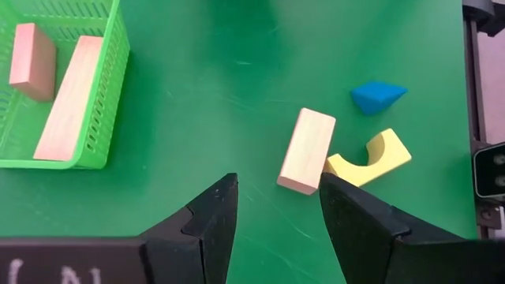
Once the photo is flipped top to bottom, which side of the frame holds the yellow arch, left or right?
right

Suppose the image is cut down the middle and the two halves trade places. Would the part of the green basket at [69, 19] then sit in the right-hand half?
yes

